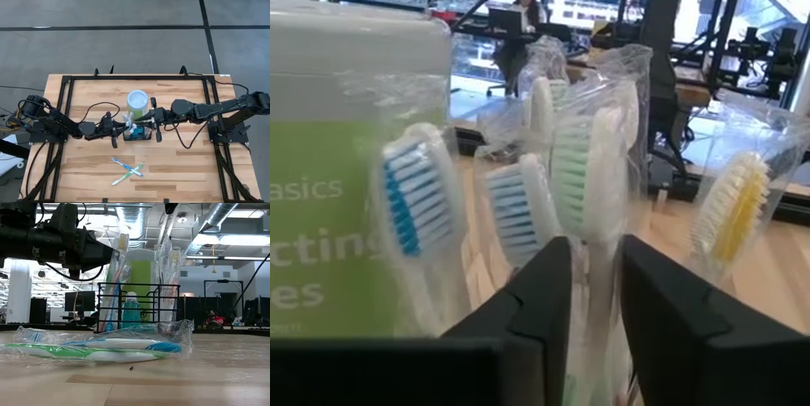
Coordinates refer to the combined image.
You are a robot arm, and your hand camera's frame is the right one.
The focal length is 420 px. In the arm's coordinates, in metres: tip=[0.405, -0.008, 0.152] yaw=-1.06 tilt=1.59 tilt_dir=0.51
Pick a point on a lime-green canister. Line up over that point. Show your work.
Lime-green canister: pixel (288, 188)
Where the gripper would land: (597, 251)
Error right in the image: about -0.093 m
Error up in the image: about 0.021 m
Image right, in the arm's axes = (cos(yaw), sin(yaw)) = (cos(-1.06), sin(-1.06)) = (0.489, -0.872)
Image up, in the arm's axes = (-sin(yaw), cos(yaw)) = (0.872, 0.489)
Move = error right * image right + error up * image up = -0.093 * (0.489, -0.872) + 0.021 * (0.872, 0.489) = (-0.027, 0.091) m
New position = tip + move = (0.405, -0.008) + (-0.027, 0.091) = (0.378, 0.083) m
Length of the move = sqrt((-0.027)^2 + 0.091^2) = 0.095 m
Lined up to begin with (within 0.02 m)? 0.095 >= 0.02, so no
